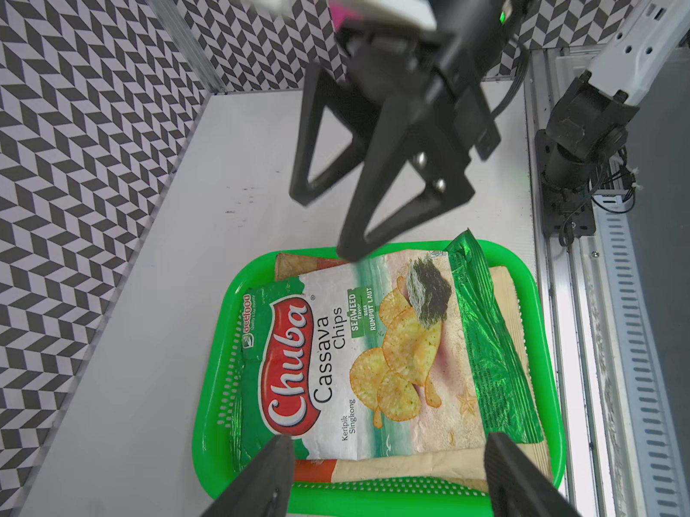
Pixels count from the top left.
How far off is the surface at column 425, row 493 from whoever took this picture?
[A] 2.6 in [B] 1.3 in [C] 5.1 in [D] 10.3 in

[D] 10.3 in

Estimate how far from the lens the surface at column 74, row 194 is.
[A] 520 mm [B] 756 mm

[A] 520 mm

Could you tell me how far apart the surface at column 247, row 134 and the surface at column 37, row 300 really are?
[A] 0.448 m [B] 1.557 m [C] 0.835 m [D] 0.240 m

[A] 0.448 m

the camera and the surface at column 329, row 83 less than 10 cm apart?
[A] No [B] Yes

[A] No

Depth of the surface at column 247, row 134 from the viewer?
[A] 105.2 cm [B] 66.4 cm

[B] 66.4 cm

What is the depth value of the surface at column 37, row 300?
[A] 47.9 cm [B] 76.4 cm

[A] 47.9 cm

